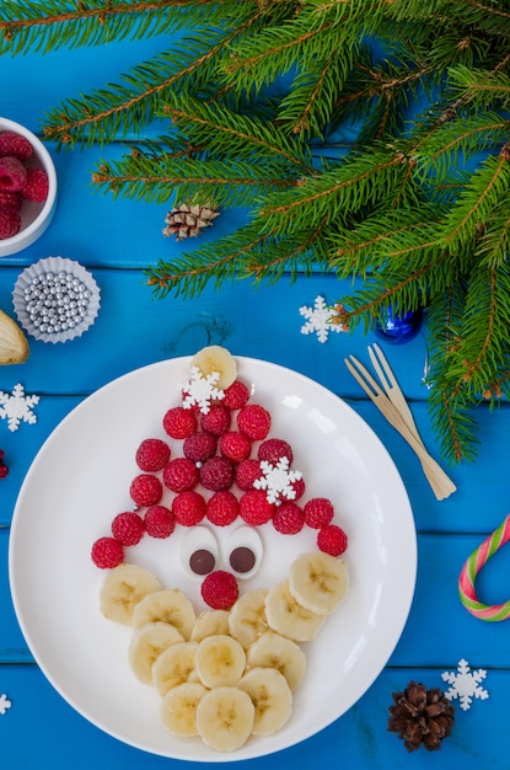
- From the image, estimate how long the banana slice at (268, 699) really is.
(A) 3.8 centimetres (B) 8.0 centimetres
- A
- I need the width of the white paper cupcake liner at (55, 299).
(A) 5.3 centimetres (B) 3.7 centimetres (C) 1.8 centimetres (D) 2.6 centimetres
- A
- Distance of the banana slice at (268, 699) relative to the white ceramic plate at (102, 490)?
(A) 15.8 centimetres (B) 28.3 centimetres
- A
